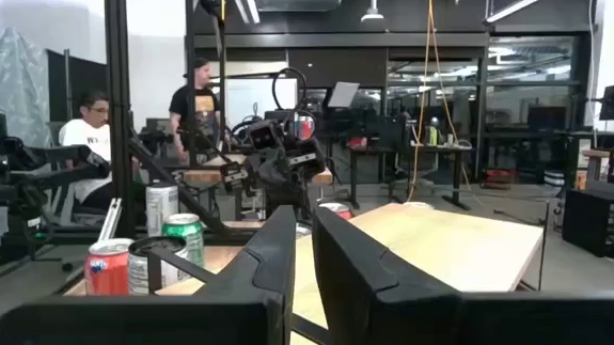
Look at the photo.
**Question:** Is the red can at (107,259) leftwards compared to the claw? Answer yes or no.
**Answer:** Yes.

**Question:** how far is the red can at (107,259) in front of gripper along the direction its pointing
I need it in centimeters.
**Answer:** 24.9

